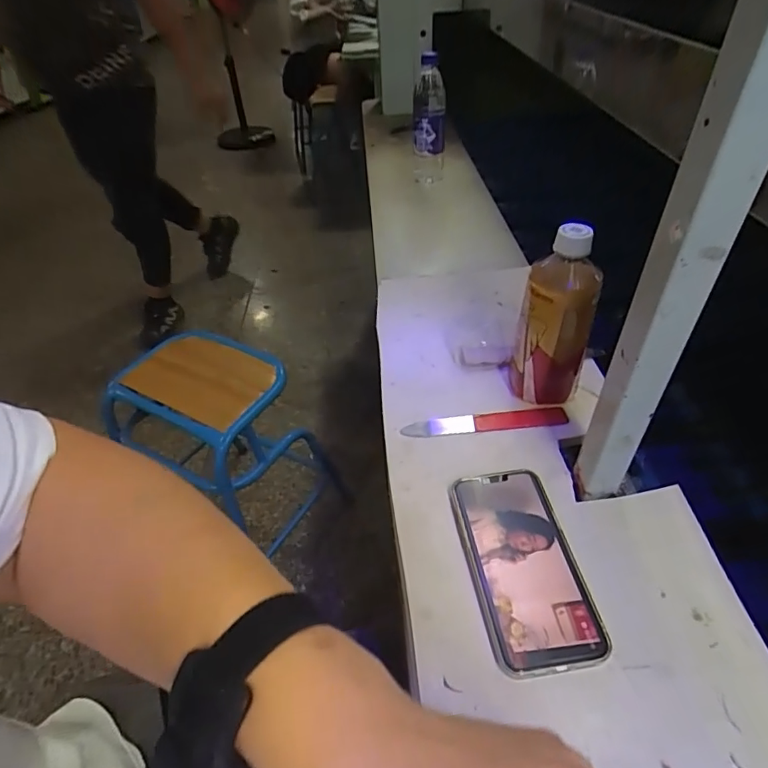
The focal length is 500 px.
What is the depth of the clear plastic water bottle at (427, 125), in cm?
97.2
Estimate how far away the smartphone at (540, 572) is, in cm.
40.0
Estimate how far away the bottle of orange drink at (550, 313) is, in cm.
48.5
